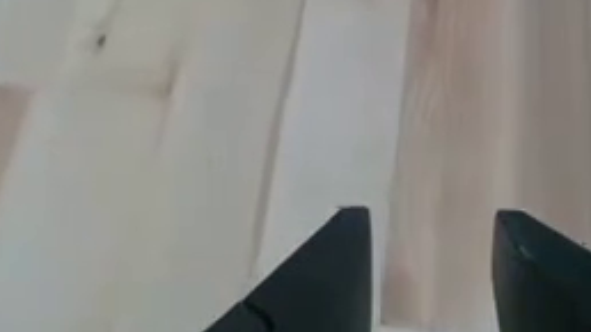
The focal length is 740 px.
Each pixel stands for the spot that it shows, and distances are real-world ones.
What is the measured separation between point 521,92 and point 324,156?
82mm

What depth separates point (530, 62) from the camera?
290mm

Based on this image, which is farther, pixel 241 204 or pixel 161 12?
pixel 161 12

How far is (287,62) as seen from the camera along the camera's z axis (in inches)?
11.47

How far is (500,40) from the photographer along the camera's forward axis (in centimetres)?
29.5

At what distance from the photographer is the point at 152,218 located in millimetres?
265

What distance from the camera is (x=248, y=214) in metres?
0.265

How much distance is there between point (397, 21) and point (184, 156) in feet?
0.333

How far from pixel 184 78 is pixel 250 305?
0.725 ft

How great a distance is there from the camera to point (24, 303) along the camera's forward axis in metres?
0.253

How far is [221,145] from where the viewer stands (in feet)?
0.907

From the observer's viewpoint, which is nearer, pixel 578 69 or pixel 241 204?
pixel 241 204

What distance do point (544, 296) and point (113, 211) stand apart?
0.205 metres

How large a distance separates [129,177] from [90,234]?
0.94 inches

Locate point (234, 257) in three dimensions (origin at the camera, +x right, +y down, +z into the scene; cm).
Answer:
(-2.0, 3.1, 25.8)

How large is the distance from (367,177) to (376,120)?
0.024m

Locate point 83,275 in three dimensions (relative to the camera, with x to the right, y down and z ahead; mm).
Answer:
(-69, 36, 257)

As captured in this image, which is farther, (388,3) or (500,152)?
(388,3)

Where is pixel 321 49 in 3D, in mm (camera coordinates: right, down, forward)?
(11, -47, 294)

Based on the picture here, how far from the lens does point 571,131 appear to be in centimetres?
27.7

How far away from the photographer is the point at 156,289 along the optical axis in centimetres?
25.4
